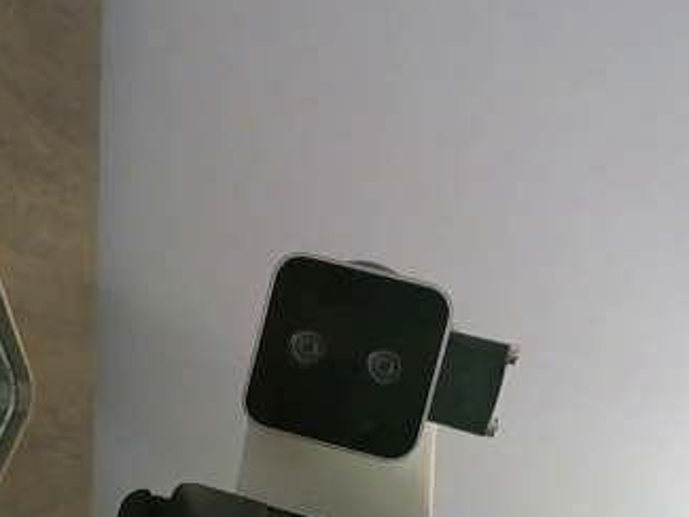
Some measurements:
For this image, determine the depth of the spot at [509, 386]. I need it in cm. Answer: 73.9 cm.
How long would a straight line from the spot at [509, 386] to the spot at [238, 331] be, in cm? Answer: 24.8 cm.
How far back from the lens is the spot at [548, 515], in cm? Answer: 72.6 cm.
Tell me how far into the scene the spot at [238, 331] sits, measured from the camera. I need it in cm. Answer: 75.3 cm.
